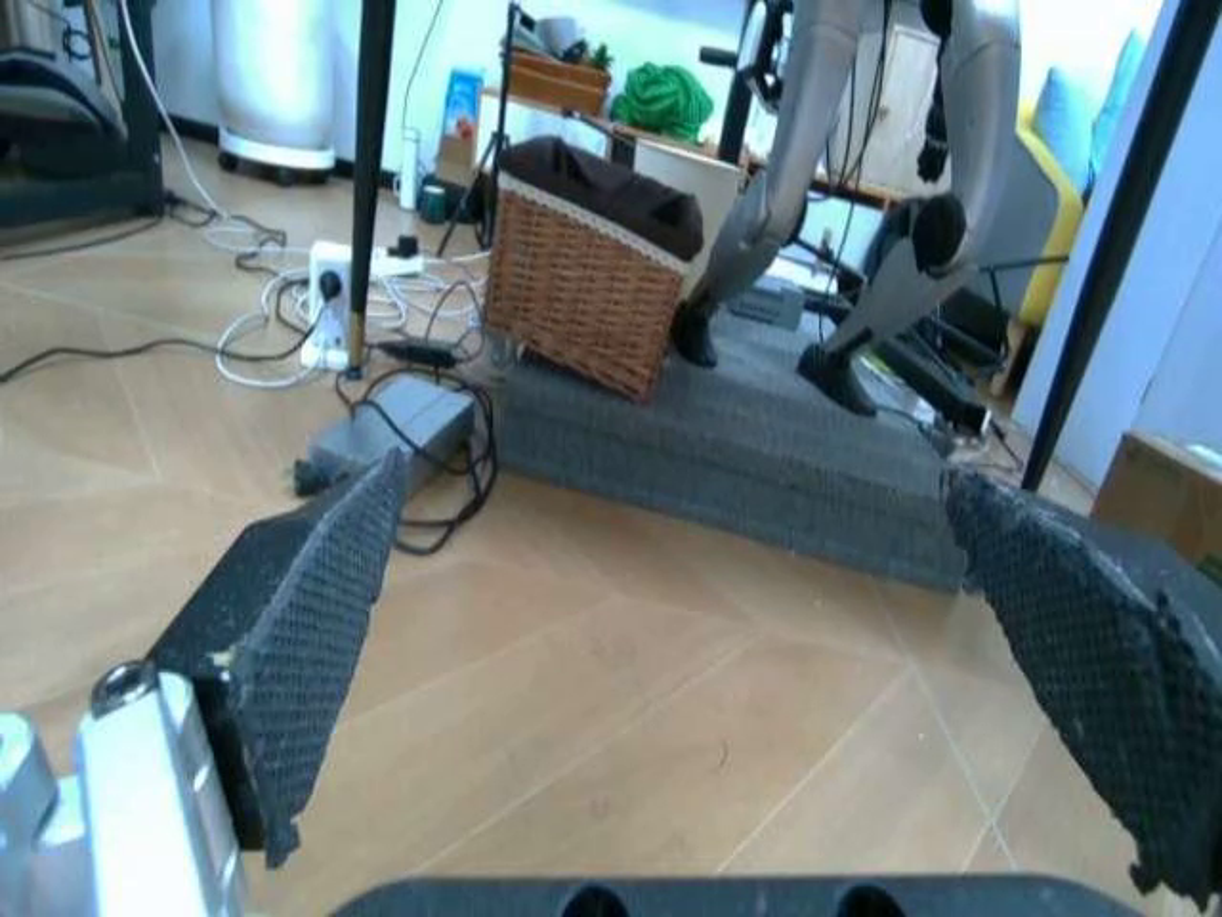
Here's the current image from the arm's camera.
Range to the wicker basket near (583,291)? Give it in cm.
94.7 cm
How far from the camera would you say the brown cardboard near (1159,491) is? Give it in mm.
1065 mm
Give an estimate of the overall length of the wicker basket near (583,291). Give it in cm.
28.2 cm
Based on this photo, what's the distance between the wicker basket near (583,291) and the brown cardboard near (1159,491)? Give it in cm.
103.0 cm
